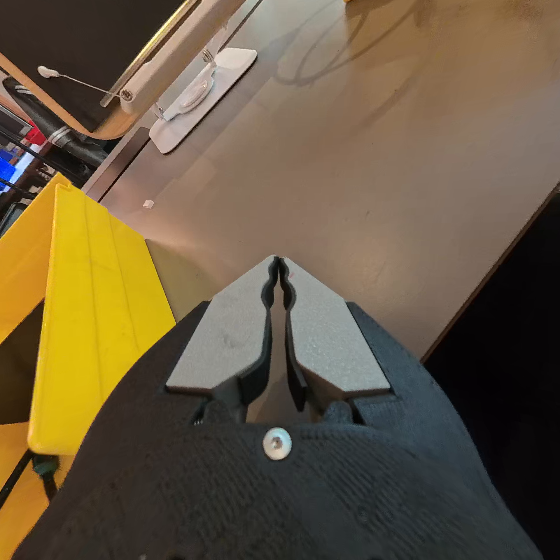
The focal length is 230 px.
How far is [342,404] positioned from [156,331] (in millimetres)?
168

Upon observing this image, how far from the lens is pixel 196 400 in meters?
0.062

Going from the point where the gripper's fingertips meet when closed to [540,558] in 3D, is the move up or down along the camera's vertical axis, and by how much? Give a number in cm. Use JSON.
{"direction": "down", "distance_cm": 6.2}

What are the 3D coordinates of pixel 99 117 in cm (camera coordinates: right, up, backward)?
(-22.6, 20.4, -29.4)

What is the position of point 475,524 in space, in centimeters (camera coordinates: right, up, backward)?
(3.3, -4.2, -4.0)

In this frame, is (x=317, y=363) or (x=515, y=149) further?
(x=515, y=149)

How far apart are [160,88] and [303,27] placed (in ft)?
0.741

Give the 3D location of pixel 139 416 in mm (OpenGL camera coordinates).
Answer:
(-35, -34, -58)

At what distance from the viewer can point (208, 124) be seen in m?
0.367

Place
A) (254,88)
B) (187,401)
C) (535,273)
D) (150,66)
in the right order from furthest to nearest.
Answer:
1. (254,88)
2. (150,66)
3. (535,273)
4. (187,401)

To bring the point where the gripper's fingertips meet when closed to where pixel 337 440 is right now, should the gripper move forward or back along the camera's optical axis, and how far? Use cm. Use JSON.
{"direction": "back", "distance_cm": 10.2}

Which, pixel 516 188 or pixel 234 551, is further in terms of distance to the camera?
pixel 516 188

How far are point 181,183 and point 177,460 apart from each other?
354mm

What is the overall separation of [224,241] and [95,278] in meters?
0.110

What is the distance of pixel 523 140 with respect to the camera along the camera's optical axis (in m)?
0.140

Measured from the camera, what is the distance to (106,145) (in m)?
1.557

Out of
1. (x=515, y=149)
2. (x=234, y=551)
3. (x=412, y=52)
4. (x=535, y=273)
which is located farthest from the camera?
(x=412, y=52)

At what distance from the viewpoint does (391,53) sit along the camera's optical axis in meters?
0.228

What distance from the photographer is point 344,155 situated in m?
0.205

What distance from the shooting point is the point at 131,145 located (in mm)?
517

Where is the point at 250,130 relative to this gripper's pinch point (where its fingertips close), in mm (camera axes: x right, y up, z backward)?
(-36, 175, -146)

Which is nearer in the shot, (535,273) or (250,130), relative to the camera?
(535,273)

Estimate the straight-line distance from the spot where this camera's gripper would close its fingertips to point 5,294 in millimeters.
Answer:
345

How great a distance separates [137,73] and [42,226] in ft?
0.684

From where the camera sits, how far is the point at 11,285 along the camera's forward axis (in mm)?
273

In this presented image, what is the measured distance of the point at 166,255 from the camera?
0.912 feet
